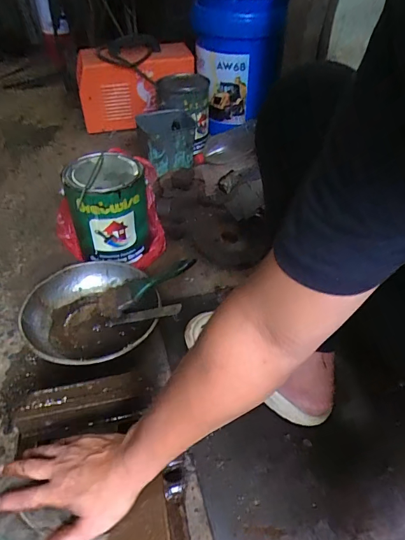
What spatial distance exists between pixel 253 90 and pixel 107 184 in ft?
2.073

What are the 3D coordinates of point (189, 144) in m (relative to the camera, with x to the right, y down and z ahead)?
(-0.040, -0.383, 1.172)

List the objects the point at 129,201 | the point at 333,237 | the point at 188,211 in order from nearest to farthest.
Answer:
the point at 333,237 → the point at 129,201 → the point at 188,211

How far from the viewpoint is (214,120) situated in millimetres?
1301

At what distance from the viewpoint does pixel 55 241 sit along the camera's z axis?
39.31 inches

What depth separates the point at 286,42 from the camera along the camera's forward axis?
90.6 centimetres

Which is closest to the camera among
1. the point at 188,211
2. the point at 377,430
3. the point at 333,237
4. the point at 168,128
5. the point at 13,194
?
the point at 333,237

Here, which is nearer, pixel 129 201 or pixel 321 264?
pixel 321 264

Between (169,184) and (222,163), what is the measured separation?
229mm

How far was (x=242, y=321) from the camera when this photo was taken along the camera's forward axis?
31.1 centimetres

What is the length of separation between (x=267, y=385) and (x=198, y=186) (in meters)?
0.850

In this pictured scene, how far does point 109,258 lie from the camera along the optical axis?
2.830 feet

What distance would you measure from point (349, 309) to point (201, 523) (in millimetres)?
404

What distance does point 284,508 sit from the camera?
1.734ft

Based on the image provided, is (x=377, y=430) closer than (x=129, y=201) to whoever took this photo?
Yes

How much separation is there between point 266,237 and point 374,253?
0.689 m

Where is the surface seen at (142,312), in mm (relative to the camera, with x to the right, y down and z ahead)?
(-116, 82, 739)

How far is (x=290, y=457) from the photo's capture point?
1.890ft

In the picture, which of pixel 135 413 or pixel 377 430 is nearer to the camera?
pixel 135 413

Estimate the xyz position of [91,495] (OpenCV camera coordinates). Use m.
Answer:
(-0.114, 0.232, 0.394)

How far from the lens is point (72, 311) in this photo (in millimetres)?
802

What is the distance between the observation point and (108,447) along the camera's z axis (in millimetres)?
429

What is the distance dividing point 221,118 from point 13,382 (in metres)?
1.052
